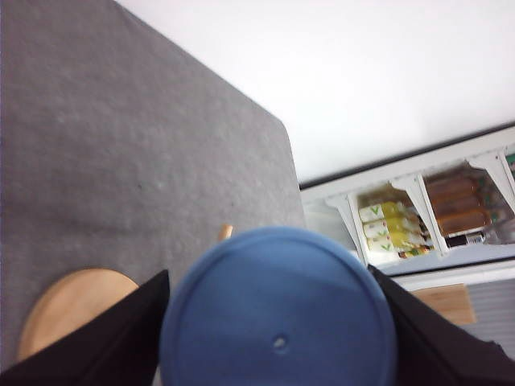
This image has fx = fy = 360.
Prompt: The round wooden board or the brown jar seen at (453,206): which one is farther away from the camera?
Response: My answer is the brown jar.

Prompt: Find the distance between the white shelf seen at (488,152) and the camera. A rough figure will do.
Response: Roughly 143 cm from the viewpoint.

